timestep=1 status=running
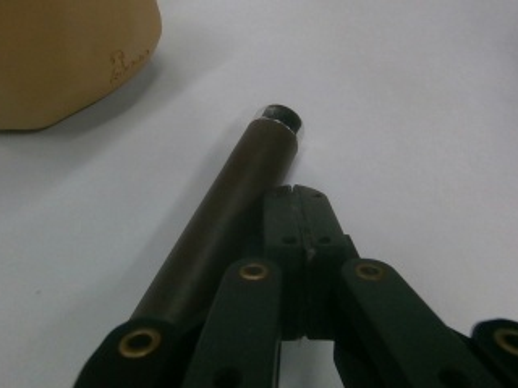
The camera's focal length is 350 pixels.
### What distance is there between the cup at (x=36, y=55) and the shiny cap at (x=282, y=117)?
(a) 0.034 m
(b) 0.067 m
(b)

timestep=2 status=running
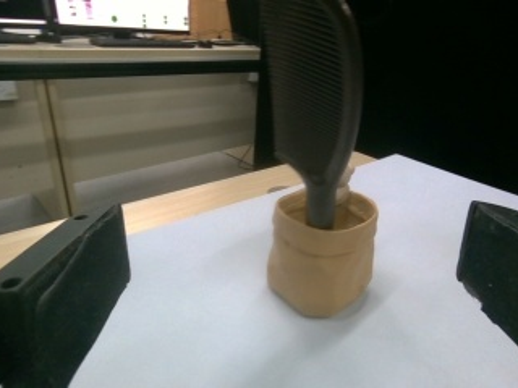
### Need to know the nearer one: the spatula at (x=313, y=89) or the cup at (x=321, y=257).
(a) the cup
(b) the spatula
(b)

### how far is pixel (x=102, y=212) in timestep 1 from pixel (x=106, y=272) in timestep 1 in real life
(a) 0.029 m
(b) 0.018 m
(b)

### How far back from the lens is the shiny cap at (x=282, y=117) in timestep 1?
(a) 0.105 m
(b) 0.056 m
(a)

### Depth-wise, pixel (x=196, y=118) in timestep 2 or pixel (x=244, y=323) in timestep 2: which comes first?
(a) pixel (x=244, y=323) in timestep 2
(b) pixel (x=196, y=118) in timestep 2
(a)

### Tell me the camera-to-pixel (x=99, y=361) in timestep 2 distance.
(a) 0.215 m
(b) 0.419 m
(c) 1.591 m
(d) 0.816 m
(a)

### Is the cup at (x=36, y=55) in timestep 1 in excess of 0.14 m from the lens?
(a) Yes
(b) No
(b)

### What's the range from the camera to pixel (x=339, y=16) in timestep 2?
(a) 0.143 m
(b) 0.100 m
(a)

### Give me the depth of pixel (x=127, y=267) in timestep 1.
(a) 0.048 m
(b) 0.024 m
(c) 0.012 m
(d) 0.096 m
(d)

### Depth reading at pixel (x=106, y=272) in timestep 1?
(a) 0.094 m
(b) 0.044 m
(a)

